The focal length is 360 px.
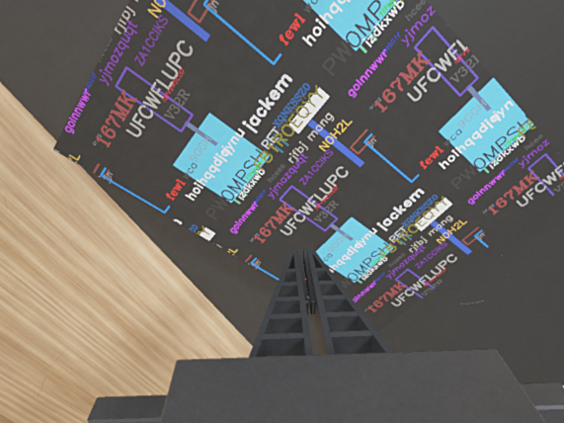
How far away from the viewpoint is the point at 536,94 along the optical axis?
17.7 cm

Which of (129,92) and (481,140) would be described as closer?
(129,92)

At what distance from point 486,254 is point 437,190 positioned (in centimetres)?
7.7

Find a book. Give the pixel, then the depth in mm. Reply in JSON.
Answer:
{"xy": [313, 130], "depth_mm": 160}

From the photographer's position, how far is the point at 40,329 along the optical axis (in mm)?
230

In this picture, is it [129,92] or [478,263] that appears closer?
[129,92]

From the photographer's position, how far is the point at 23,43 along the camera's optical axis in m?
0.149

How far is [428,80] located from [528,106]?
66 mm

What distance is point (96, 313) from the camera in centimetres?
22.7

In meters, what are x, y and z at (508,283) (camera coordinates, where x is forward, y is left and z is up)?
(0.238, -0.149, -0.047)

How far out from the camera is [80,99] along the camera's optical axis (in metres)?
0.145

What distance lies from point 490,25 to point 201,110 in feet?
0.431

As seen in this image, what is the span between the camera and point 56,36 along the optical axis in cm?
14.9

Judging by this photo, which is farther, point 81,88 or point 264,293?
point 264,293

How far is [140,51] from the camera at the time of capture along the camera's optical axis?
0.455 feet

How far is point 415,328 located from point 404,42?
7.52 inches

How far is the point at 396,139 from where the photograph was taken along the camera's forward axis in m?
0.165

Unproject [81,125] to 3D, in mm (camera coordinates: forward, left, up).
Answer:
(150, 86, 37)
